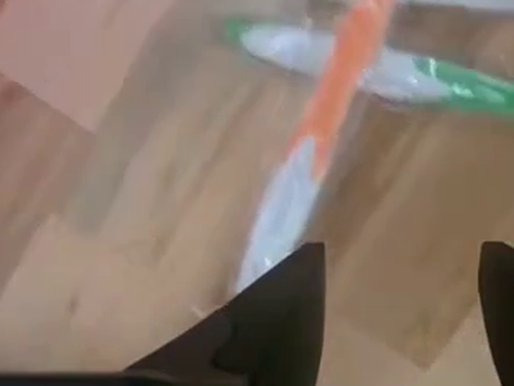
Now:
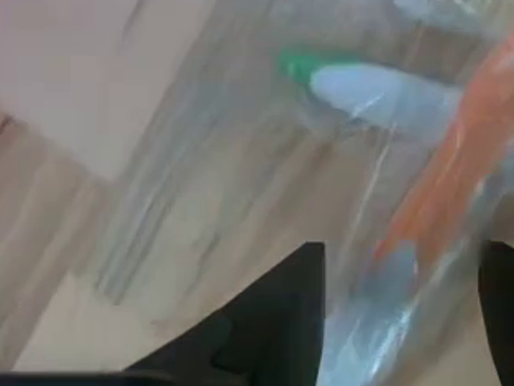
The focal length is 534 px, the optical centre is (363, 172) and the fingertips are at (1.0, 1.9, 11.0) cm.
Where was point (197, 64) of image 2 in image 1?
[161, 35]
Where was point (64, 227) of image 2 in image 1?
[51, 172]
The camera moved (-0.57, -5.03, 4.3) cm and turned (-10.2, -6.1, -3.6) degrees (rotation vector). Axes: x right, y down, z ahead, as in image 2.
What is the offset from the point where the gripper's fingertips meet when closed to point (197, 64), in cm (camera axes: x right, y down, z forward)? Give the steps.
In image 1: (161, 35)
Lens distortion: small
Corrected for the turn = (161, 35) rotated by (10.2, 6.1, 3.6) degrees = (225, -77)
Disparity in y = -77 - 64 = -141 px
Pixels from centre = -77 - 172 = -249 px
Depth = (focal length * move down - pixels from centre * move ahead) / disparity = (534 * (-5.03) - (-249) * 4.3) / (-141) = (-2686.02 - (-1070.7)) / (-141) = -1615.32 / (-141) = 11.5 cm
Right of the camera = (x - centre x) * depth / focal length = (197 - 363) * 11.5 / 534 = -3.6 cm
Down from the camera = (y - centre y) * depth / focal length = (64 - 172) * 11.5 / 534 = -2.3 cm
Offset = (right, down, depth) - fingertips = (-3.6, -2.3, 11.5) - (1.0, 1.9, 11.0) = (-4.6, -4.2, 0.5) cm
Would closing now pinch that exact spot? no
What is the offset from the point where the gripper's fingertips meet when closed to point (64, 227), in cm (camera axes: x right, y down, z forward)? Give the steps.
In image 1: (51, 172)
Lens distortion: small
Corrected for the turn = (51, 172) rotated by (10.2, 6.1, 3.6) degrees = (122, 61)
Disparity in y = 61 - 227 = -166 px
Pixels from centre = 61 - 172 = -111 px
Depth = (focal length * move down - pixels from centre * move ahead) / disparity = (534 * (-5.03) - (-111) * 4.3) / (-166) = (-2686.02 - (-477.3)) / (-166) = -2208.72 / (-166) = 13.3 cm
Right of the camera = (x - centre x) * depth / focal length = (64 - 363) * 13.3 / 534 = -7.4 cm
Down from the camera = (y - centre y) * depth / focal length = (227 - 172) * 13.3 / 534 = 1.4 cm
Offset = (right, down, depth) - fingertips = (-7.4, 1.4, 13.3) - (1.0, 1.9, 11.0) = (-8.4, -0.5, 2.3) cm
Would closing now pinch that exact spot? no
